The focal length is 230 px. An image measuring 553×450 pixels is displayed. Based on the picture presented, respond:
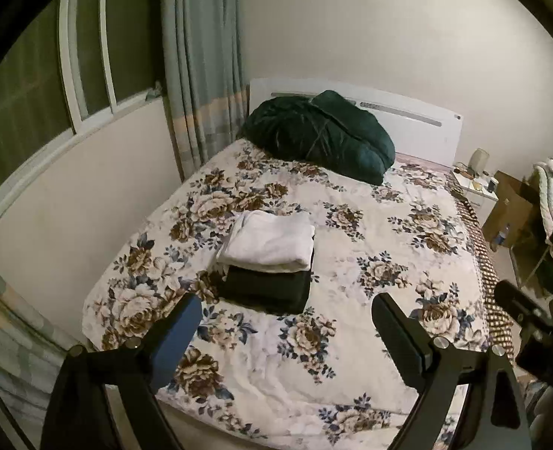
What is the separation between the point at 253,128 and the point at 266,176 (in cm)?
55.3

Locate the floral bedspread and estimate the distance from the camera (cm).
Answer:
(358, 294), 73.1 cm

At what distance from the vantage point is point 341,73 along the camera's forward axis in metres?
1.474

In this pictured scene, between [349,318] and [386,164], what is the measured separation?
102.6 cm

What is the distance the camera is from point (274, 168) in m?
1.324

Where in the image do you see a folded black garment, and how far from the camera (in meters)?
[267,288], 0.631 meters

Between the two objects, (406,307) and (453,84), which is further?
(453,84)

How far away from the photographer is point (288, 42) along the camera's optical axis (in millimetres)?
1428

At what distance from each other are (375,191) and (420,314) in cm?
72.4

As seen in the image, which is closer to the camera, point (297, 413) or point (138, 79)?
point (297, 413)

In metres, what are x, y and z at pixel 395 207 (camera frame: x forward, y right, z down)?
(1.077, 0.622, -0.094)

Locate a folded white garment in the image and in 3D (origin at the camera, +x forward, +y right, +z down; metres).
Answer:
(271,239), at (0.652, -0.016, 0.043)

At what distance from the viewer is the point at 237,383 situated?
54.5 centimetres

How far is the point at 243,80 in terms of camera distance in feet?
5.617

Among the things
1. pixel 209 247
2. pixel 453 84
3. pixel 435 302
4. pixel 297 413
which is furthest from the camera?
pixel 453 84

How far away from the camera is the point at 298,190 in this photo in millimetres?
1156

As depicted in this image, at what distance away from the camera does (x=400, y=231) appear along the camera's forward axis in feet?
3.099

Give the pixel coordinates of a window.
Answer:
(41, 80)

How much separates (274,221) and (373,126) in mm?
1110

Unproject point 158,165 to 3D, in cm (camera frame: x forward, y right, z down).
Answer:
(131.1, -77.1, -38.9)

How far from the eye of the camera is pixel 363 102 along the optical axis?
1.528 metres

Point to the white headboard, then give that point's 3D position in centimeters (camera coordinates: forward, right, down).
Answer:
(414, 120), at (143.2, 108.8, -83.9)
